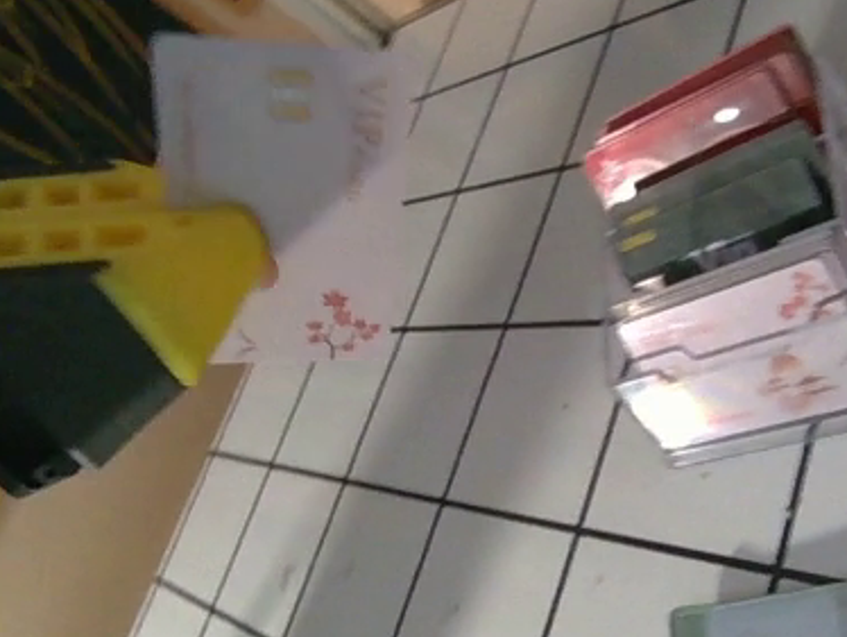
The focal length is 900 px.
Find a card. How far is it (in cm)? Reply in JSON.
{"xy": [275, 128], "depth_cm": 19.9}
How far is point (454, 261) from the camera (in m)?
0.553
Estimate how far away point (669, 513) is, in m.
0.357
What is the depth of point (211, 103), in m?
0.193
